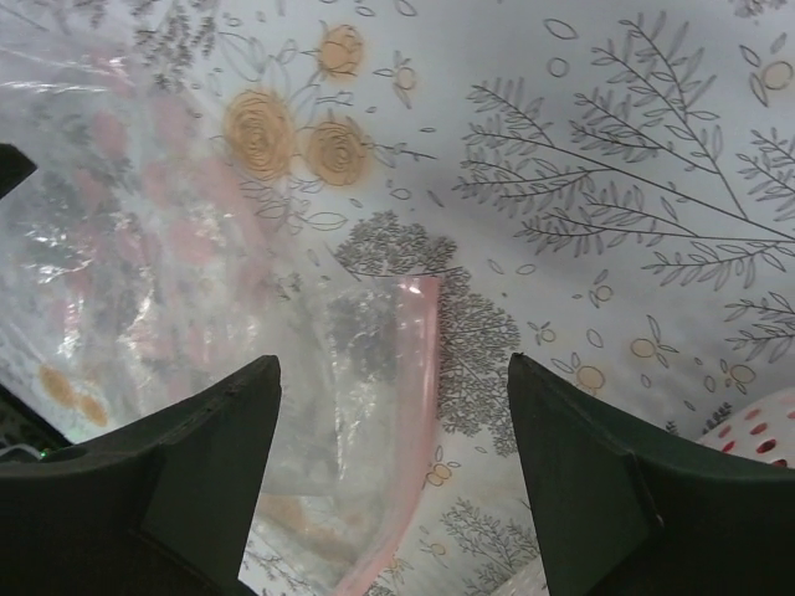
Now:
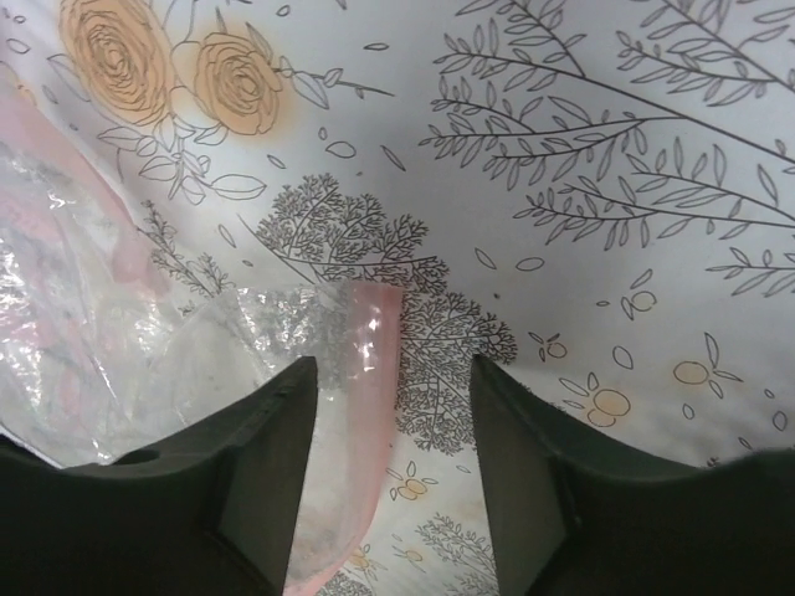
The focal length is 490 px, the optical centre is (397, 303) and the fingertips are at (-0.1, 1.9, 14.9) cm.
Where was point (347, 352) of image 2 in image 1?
[394, 348]
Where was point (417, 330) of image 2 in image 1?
[447, 325]
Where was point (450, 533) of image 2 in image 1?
[470, 519]
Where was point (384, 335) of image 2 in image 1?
[423, 331]
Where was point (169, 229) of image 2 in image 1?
[271, 254]
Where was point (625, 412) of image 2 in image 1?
[601, 385]
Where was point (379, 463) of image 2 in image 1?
[418, 451]
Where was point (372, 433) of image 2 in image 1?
[412, 421]
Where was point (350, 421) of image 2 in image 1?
[394, 410]
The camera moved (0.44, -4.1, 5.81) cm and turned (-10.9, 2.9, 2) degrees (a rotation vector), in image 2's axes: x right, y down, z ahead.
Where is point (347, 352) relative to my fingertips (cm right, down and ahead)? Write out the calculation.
Same point in image 1: (394, 348)
Lens distortion: small
Without the rotation = (394, 348) rotated by (10.9, -2.9, -2) degrees = (369, 255)
Disparity in y = 255 - 352 = -97 px
Pixels from centre = 255 - 303 = -48 px
Depth = (focal length × move down - pixels from centre × move ahead) / disparity = (490 × (-4.1) - (-48) × 5.81) / (-97) = (-2009 - (-278.88)) / (-97) = -1730.12 / (-97) = 17.8 cm
Right of the camera = (x - centre x) × depth / focal length = (347 - 397) × 17.8 / 490 = -1.8 cm
Down from the camera = (y - centre y) × depth / focal length = (352 - 303) × 17.8 / 490 = 1.8 cm
From the fingertips = (right, down, depth) - fingertips = (-1.8, 1.8, 17.8) - (-0.1, 1.9, 14.9) = (-1.7, -0.1, 2.9) cm
Between the fingers? no
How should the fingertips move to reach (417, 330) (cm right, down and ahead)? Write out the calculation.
Same point in image 1: (447, 325)
Lens distortion: small
Without the rotation = (447, 325) rotated by (10.9, -2.9, -2) degrees = (421, 230)
Disparity in y = 230 - 330 = -100 px
Pixels from centre = 230 - 303 = -73 px
Depth = (focal length × move down - pixels from centre × move ahead) / disparity = (490 × (-4.1) - (-73) × 5.81) / (-100) = (-2009 - (-424.13)) / (-100) = -1584.87 / (-100) = 15.8 cm
Right of the camera = (x - centre x) × depth / focal length = (417 - 397) × 15.8 / 490 = 0.6 cm
Down from the camera = (y - centre y) × depth / focal length = (330 - 303) × 15.8 / 490 = 0.9 cm
From the fingertips = (right, down, depth) - fingertips = (0.6, 0.9, 15.8) - (-0.1, 1.9, 14.9) = (0.7, -1.0, 0.9) cm
Between the fingers? maybe
